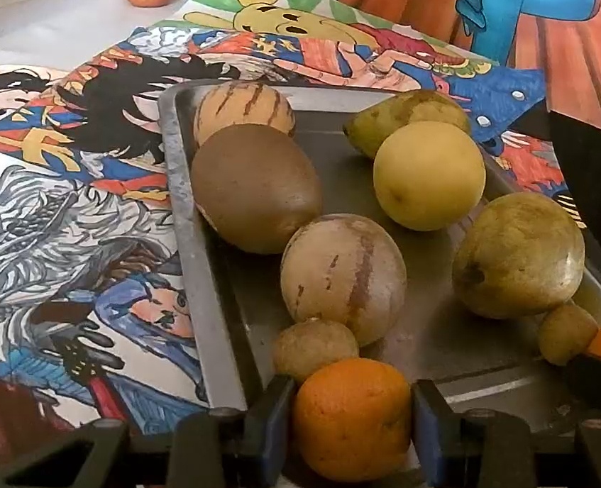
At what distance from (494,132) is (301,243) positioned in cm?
26.2

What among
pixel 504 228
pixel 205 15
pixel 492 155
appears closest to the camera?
pixel 504 228

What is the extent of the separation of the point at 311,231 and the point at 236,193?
35mm

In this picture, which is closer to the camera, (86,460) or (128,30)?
(86,460)

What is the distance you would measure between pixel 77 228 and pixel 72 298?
0.048 m

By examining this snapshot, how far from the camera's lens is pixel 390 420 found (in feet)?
0.428

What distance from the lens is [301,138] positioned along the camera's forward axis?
0.322m

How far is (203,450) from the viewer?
0.087 m

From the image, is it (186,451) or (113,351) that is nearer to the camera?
(186,451)

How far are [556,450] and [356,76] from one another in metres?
0.372

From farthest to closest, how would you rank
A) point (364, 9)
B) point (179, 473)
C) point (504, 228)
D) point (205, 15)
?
1. point (364, 9)
2. point (205, 15)
3. point (504, 228)
4. point (179, 473)

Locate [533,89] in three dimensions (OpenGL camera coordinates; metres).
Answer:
(0.198, 0.137, -0.410)

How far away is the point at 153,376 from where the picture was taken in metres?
0.162

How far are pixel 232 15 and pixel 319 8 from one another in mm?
126

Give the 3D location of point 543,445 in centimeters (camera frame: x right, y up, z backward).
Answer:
(4.6, -3.9, -8.8)

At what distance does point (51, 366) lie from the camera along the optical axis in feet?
0.503

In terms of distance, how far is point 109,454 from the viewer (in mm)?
85

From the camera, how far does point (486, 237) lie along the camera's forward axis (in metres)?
0.200

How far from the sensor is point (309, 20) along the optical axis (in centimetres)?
57.3

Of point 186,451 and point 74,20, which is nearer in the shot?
point 186,451

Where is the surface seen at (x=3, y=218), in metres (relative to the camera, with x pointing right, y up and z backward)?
(-0.134, 0.012, -0.210)

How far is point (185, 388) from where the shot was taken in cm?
16.4

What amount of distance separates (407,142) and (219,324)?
5.20 inches
